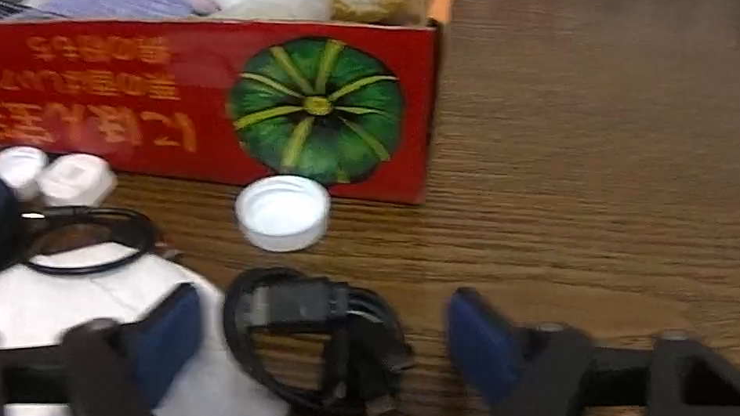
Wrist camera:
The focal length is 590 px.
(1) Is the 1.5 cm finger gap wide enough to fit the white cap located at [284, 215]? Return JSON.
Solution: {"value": false}
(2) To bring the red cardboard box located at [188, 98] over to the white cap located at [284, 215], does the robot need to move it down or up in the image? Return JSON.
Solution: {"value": "down"}
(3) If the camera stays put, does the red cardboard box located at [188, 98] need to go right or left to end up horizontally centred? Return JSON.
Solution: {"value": "right"}
